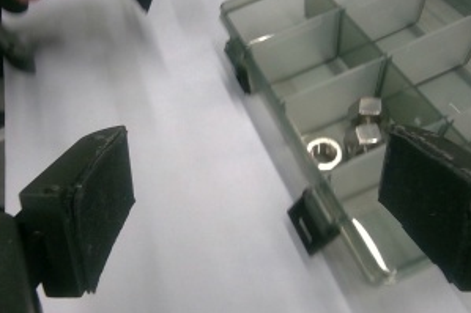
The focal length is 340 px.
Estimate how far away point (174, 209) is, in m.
0.209
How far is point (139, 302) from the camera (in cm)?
18.5
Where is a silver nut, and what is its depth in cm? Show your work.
Location: (364, 136)
Edges: (345, 145), (379, 130)
Size in the image = √((379 − 345)² + (145 − 130)²) = 37 px
Real size ≈ 2.1 cm
Distance from the camera = focal length × real size / size in the image = 340 × 2.1 / 37 = 19.3 cm
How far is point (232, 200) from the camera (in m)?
0.204
